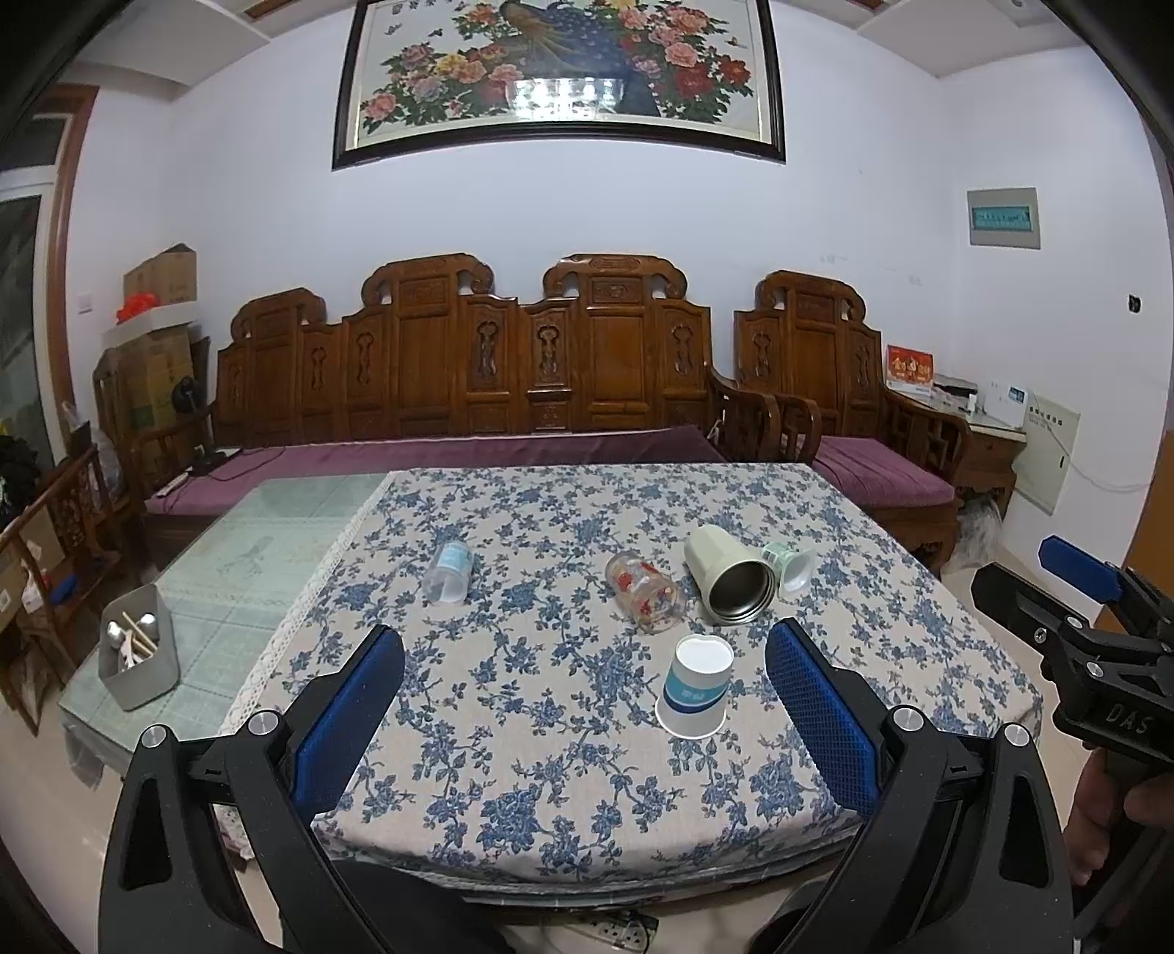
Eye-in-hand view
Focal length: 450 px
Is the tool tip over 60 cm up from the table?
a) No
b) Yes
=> a
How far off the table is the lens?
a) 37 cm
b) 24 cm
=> a
